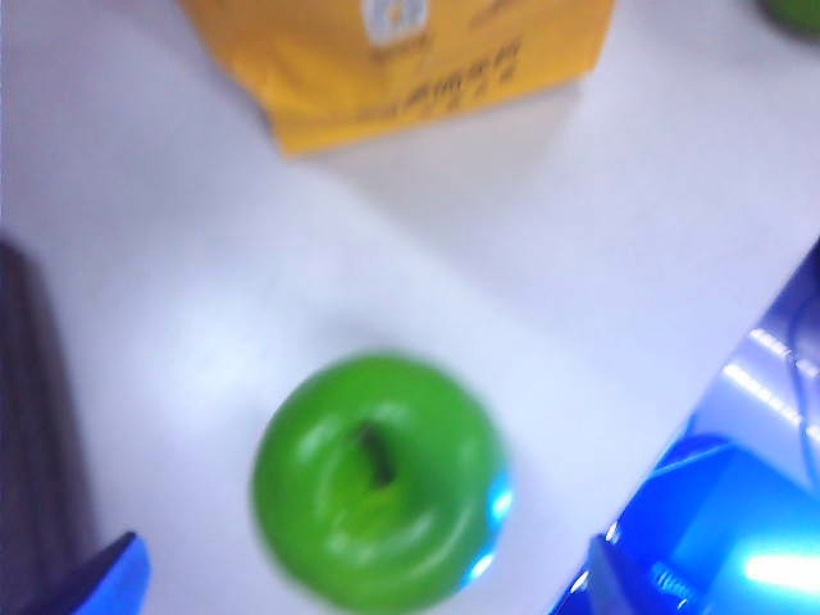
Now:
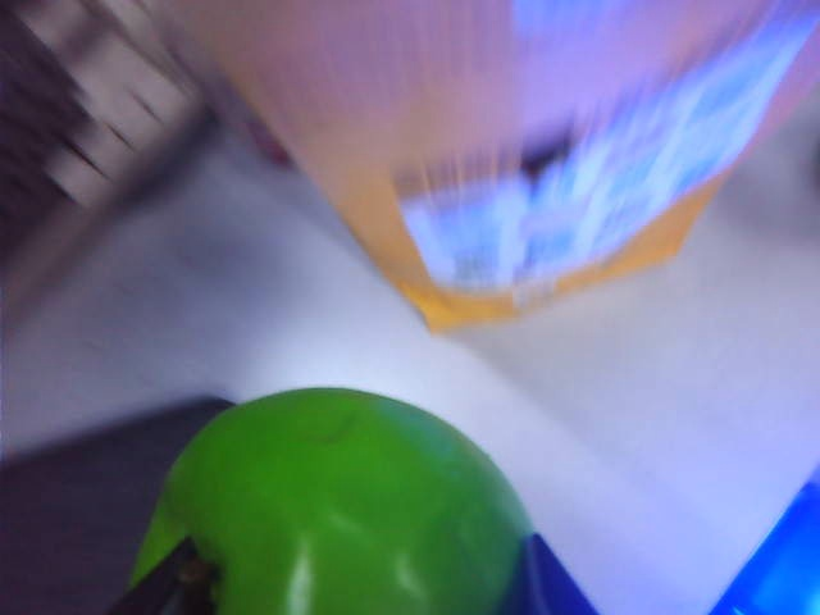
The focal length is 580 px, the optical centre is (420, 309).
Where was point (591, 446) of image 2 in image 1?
[496, 287]
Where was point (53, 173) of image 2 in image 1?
out of view
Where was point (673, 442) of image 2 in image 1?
[599, 282]
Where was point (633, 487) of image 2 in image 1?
[548, 337]
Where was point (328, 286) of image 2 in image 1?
[153, 82]
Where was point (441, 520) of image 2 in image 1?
moved
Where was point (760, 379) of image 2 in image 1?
[707, 208]
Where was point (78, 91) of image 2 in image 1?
out of view
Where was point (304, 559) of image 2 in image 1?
moved
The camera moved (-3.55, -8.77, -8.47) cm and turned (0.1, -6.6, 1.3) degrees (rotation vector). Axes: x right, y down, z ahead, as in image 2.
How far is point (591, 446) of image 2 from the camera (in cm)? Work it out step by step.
Same point in image 1: (496, 287)
Lens distortion: small
Without the rotation = (496, 287) rotated by (-0.1, 6.6, -1.3) degrees = (565, 285)
Parallax in y = 285 - 446 = -161 px
Pixels from centre = 285 - 309 = -24 px
Depth = (focal length · move down - pixels from centre · move ahead) / parallax = (580 · (-8.77) - (-24) · (-8.47)) / (-161) = (-5086.6 - 203.28) / (-161) = -5289.88 / (-161) = 32.9 cm
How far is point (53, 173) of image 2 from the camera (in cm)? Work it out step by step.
Same point in image 1: out of view, so can't triangulate
Depth ≈ 36.4 cm
